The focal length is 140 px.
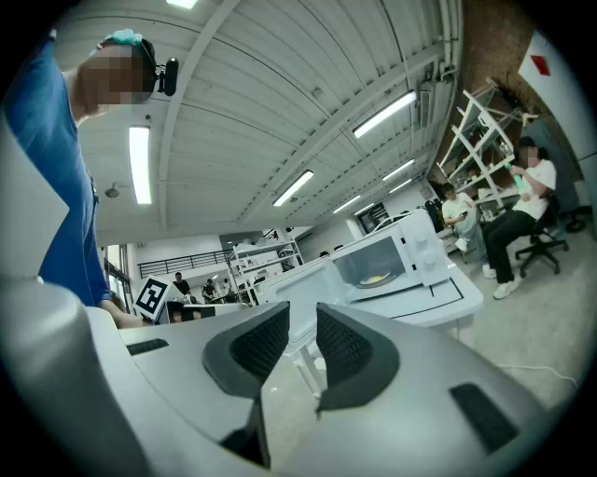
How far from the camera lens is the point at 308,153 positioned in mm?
2235

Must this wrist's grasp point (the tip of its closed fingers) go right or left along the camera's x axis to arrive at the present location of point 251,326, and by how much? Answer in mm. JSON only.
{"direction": "left", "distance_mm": 21}

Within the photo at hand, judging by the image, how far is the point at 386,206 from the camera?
4.34 m

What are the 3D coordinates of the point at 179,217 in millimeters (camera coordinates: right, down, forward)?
(-2637, -422, 2525)

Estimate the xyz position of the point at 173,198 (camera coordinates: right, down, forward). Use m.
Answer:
(-2.310, -0.691, 2.007)

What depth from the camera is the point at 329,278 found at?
594 mm

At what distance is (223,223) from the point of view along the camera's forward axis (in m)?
3.61

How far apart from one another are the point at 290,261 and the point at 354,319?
394.5cm

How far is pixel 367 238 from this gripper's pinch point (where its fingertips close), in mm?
486

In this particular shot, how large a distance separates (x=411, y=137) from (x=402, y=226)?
393.5cm

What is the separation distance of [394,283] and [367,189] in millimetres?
4626

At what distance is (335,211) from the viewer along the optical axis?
15.094 feet

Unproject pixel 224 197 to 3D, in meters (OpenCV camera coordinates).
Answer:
(-1.592, -0.840, 2.709)

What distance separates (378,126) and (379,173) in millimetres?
2087

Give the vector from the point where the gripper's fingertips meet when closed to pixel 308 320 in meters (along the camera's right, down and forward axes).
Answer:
(0.037, 0.241, 0.340)

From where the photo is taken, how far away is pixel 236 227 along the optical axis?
380.3 centimetres

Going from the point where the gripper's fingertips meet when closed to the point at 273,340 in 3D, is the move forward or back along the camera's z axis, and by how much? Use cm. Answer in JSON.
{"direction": "back", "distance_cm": 2.3}

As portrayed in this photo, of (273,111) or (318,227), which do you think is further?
(318,227)

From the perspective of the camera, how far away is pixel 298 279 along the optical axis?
48.9 cm

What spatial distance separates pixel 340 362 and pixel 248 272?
342.7cm

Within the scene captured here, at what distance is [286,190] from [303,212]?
1.89 m

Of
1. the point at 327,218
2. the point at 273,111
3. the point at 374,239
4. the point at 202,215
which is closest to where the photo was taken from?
the point at 374,239

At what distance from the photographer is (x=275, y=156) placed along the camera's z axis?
2.25 meters

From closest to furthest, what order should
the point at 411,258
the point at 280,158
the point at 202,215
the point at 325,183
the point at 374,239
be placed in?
the point at 411,258, the point at 374,239, the point at 280,158, the point at 202,215, the point at 325,183

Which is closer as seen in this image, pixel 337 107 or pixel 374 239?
pixel 374 239

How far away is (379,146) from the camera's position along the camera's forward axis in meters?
2.85
